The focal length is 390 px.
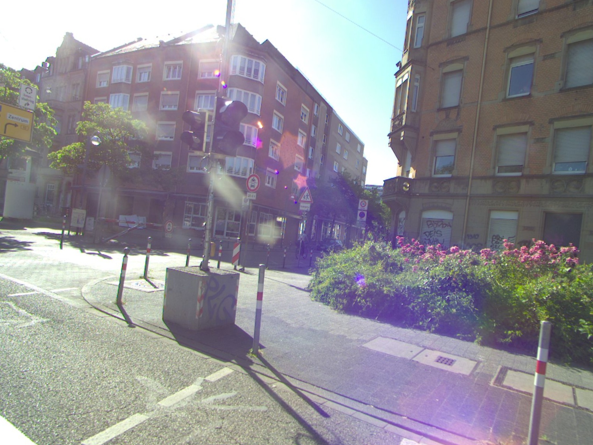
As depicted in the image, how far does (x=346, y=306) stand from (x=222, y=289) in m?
2.97

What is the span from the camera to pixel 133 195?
116 feet

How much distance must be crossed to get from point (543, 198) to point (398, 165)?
27.9ft

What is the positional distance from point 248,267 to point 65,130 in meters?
40.0

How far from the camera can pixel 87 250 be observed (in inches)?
569

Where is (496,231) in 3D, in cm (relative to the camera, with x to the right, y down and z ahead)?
(904, 37, 1706)

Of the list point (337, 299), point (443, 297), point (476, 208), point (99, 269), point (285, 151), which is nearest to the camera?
point (443, 297)

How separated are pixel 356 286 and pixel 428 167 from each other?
1365 cm

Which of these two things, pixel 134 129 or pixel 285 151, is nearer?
pixel 134 129

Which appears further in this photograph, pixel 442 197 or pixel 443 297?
pixel 442 197

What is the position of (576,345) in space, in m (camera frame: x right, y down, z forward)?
(4.38, 1.84, 5.80)

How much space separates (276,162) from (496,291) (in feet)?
108

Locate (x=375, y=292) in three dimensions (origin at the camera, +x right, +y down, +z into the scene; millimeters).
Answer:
(1537, 1305, 7431)

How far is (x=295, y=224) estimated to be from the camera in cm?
4476

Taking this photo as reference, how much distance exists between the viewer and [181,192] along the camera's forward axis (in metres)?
35.2

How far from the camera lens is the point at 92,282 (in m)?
8.09

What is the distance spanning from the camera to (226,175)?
5.84 m

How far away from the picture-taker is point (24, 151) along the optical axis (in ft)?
62.0

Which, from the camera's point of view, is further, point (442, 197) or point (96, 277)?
point (442, 197)

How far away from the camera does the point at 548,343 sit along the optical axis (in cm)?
587

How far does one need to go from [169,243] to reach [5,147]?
860 cm

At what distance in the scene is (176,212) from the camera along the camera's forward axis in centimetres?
3535

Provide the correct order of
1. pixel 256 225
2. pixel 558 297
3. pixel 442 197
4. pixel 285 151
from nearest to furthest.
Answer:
1. pixel 558 297
2. pixel 442 197
3. pixel 256 225
4. pixel 285 151
